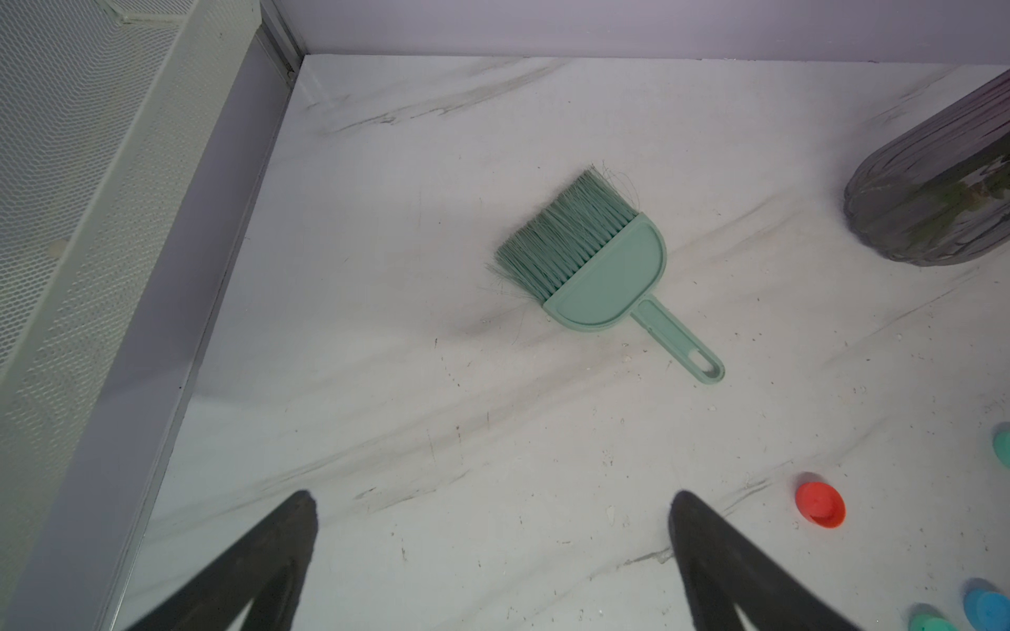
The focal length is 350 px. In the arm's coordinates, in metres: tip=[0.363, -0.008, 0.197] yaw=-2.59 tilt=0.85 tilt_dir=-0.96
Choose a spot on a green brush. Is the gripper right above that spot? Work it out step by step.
Green brush: at (587, 255)
Where the gripper would land: (513, 479)
Error right in the image ≈ 0.068 m
Error up in the image ≈ 0.166 m
Image right, in the arm's axes = (cos(yaw), sin(yaw)) = (cos(-2.59), sin(-2.59)) = (-0.852, -0.524)
Image up, in the arm's axes = (-sin(yaw), cos(yaw)) = (0.524, -0.852)
Move = error right × image right + error up × image up = 0.068 × (-0.852, -0.524) + 0.166 × (0.524, -0.852) = (0.029, -0.177) m
New position = tip + move = (0.363, -0.008) + (0.029, -0.177) = (0.392, -0.185) m
Length of the move = √(0.029² + (-0.177)²) = 0.179 m
Lined up (within 0.02 m)? 0.179 ≥ 0.02, so no
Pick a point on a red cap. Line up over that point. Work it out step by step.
Red cap: at (818, 500)
Where the gripper would land: (513, 479)
Error right in the image ≈ 0.212 m
Error up in the image ≈ -0.013 m
Image right, in the arm's axes = (cos(yaw), sin(yaw)) = (cos(-2.59), sin(-2.59)) = (-0.852, -0.524)
Image up, in the arm's axes = (-sin(yaw), cos(yaw)) = (0.524, -0.852)
Move = error right × image right + error up × image up = 0.212 × (-0.852, -0.524) + (-0.013) × (0.524, -0.852) = (-0.187, -0.100) m
New position = tip + move = (0.363, -0.008) + (-0.187, -0.100) = (0.176, -0.108) m
Length of the move = √((-0.187)² + (-0.100)²) = 0.212 m
Lined up already (within 0.02 m)? 0.212 ≥ 0.02, so no
